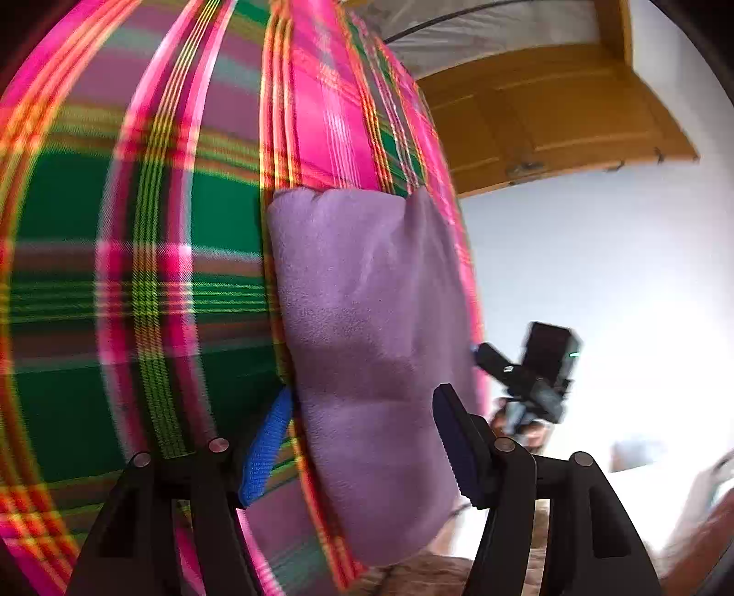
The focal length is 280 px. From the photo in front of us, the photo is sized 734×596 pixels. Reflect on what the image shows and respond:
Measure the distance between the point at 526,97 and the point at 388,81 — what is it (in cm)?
127.4

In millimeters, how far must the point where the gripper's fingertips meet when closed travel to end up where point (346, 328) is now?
30

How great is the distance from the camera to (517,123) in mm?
992

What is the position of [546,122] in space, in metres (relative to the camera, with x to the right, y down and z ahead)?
(0.855, -0.917, 0.904)

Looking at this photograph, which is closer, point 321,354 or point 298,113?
point 321,354

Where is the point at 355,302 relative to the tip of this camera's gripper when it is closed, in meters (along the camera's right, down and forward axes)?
(-0.005, -0.041, 0.001)

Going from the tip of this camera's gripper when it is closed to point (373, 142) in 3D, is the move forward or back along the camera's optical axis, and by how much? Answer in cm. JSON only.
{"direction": "forward", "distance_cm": 10.9}

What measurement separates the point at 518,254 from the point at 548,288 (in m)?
0.219

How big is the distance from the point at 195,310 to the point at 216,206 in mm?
46

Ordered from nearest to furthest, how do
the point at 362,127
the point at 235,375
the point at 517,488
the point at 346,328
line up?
the point at 517,488 < the point at 235,375 < the point at 346,328 < the point at 362,127

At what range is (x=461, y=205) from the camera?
1.336 m

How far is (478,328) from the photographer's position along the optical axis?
18.11 inches

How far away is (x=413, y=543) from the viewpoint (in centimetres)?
10.6

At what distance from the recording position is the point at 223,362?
0.100 m

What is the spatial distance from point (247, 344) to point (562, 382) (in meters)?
0.338

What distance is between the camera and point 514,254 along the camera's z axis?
120.7 cm

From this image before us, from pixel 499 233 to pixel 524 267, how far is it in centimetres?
20.9

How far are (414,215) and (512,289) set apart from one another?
1226 mm

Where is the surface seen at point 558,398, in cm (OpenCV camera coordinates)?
(22.7, 9.8, 26.8)

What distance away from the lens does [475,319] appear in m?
0.448

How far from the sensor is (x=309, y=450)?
0.129 metres

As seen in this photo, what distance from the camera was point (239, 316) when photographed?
0.359 feet

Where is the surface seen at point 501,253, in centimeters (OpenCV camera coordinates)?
(65.4, -29.8, 124.2)

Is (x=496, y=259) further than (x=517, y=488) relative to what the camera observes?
Yes

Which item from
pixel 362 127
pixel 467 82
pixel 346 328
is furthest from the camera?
pixel 467 82

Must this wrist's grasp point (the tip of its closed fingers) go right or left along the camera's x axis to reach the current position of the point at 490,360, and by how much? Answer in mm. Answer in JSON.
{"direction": "right", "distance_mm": 129}

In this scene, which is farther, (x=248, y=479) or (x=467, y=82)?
(x=467, y=82)
